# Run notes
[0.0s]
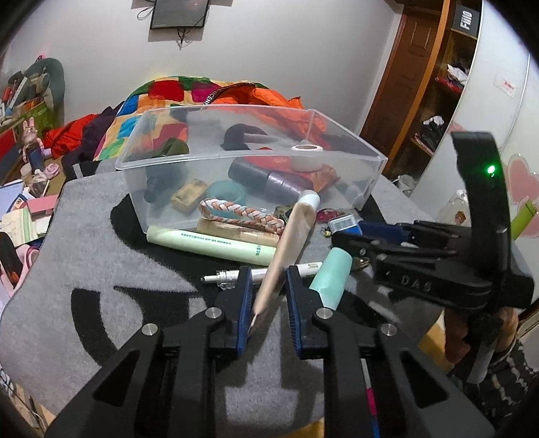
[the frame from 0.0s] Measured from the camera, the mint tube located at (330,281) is fourteen centimetres away.
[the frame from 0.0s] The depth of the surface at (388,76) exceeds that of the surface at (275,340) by one hundred fifty-one centimetres.
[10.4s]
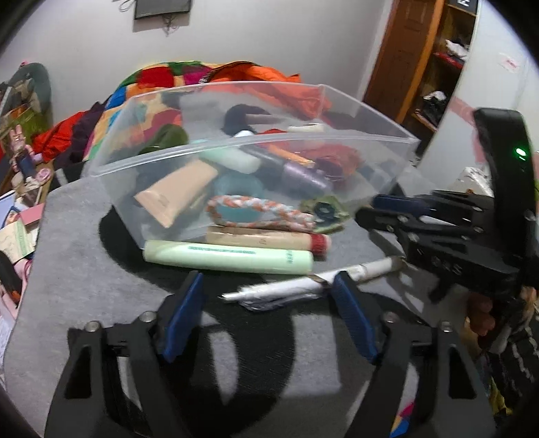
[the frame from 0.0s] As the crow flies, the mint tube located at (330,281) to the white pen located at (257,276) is five centimetres.
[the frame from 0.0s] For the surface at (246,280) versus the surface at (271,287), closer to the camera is the surface at (246,280).
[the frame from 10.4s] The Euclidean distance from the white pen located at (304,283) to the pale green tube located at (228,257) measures five centimetres.
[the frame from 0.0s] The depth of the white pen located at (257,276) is fifteen centimetres.
